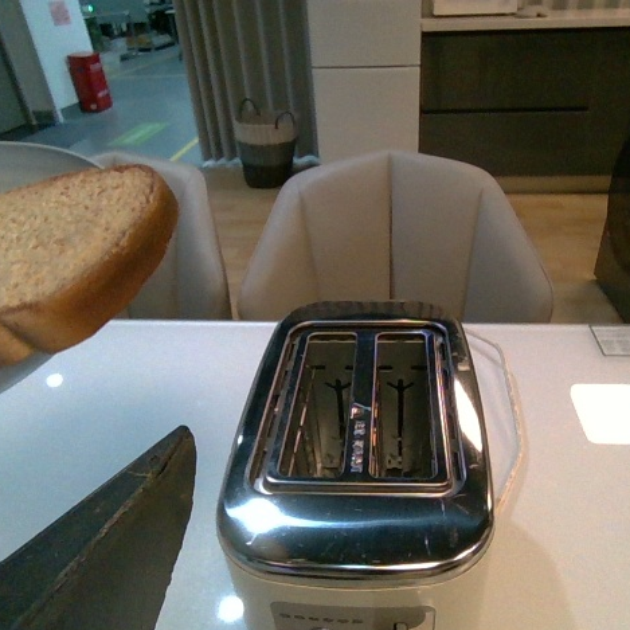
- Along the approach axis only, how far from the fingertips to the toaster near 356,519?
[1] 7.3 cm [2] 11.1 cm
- 2
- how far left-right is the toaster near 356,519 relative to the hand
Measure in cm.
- left 1.6 cm
